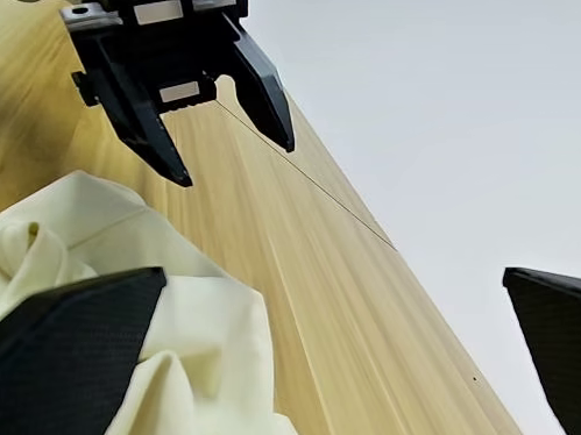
- What distance separates the point at (x=268, y=154) from the camera (m)? Format: JSON
- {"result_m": 0.662}
- How far is the point at (x=139, y=152) from me, looking through this camera (m)? Format: JSON
- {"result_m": 0.166}
- If I'm looking through this camera, how far away is the point at (x=383, y=234) (m)? Format: JSON
- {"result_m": 0.776}
